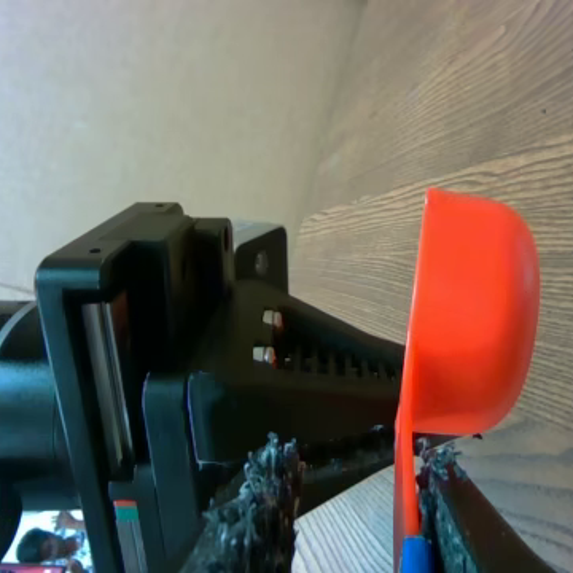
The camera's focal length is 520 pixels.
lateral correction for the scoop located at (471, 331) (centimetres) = 2.4 right
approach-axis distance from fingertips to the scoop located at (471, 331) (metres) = 0.028
